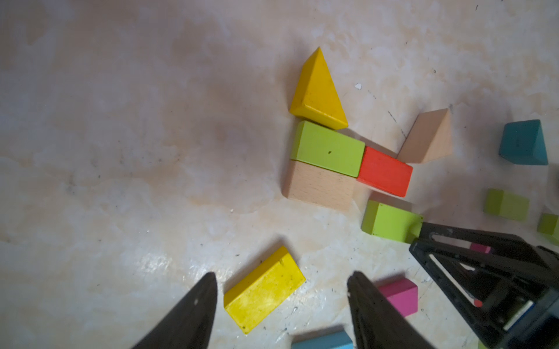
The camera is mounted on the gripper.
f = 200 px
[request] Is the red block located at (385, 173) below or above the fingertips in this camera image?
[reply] above
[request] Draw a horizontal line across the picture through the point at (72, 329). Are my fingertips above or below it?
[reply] above
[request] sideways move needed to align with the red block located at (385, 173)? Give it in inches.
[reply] right: 3.7
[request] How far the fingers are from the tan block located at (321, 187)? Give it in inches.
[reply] 3.3
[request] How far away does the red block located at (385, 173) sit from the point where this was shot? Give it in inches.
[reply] 7.1
